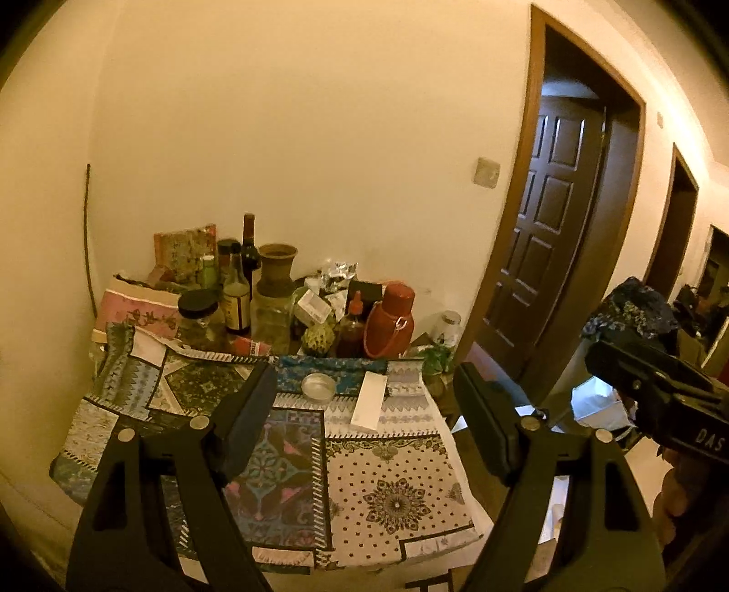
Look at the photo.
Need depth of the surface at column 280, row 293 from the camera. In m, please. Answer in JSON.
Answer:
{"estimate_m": 0.55}
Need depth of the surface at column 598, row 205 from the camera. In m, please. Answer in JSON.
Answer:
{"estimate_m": 1.04}
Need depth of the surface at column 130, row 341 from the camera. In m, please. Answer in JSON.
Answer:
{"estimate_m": 0.43}
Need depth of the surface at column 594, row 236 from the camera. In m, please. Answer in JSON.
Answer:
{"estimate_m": 1.09}
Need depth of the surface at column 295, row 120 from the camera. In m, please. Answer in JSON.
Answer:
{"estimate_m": 0.61}
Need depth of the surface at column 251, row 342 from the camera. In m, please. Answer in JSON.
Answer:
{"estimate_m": 0.54}
